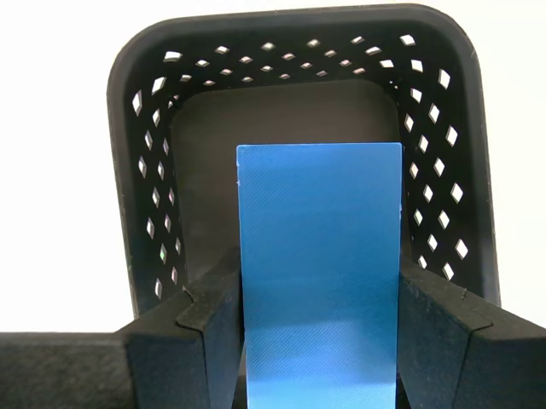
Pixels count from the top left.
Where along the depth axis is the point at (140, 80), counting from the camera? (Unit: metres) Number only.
0.125
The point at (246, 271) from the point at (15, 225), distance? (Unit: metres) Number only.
0.144
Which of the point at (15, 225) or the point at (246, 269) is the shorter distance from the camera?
point at (246, 269)
